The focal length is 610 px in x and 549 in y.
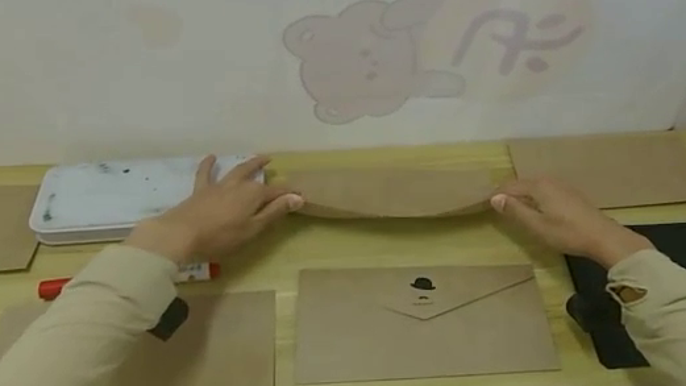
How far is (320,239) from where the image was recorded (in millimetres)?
603

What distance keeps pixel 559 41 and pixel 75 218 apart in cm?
49.6

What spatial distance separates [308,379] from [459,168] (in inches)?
11.14

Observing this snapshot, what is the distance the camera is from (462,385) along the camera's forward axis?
51.8 cm

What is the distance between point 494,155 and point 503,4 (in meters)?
0.206

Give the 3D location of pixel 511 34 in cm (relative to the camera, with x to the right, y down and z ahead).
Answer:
(16.6, -17.2, 57.7)

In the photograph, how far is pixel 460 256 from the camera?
1.960ft

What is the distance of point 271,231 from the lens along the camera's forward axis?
0.605 meters

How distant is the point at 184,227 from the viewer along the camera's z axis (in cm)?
49.5

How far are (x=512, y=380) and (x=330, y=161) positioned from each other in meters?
0.304

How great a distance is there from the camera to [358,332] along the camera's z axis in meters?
0.551

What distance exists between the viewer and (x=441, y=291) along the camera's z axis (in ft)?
1.883

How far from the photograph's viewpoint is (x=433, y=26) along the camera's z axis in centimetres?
56.3

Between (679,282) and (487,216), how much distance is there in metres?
0.207

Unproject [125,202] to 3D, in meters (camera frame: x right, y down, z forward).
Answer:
(-0.200, 0.008, 0.602)

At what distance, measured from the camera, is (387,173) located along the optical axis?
25.95 inches

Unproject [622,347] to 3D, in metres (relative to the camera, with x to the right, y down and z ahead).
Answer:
(0.237, 0.145, 0.523)

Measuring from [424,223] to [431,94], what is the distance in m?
0.152
